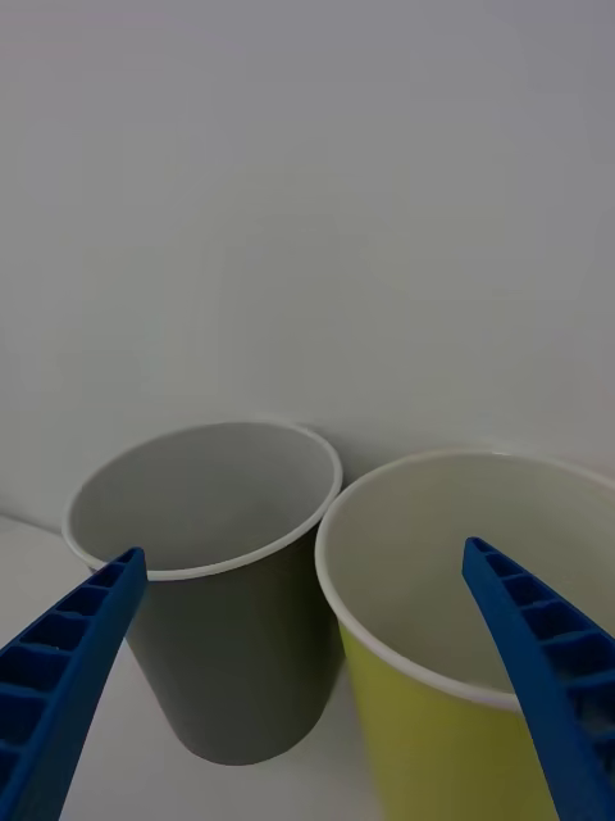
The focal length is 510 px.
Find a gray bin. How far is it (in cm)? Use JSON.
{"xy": [237, 668], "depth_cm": 35.0}
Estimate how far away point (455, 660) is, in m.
0.412
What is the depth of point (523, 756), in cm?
22.2
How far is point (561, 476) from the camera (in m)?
0.357
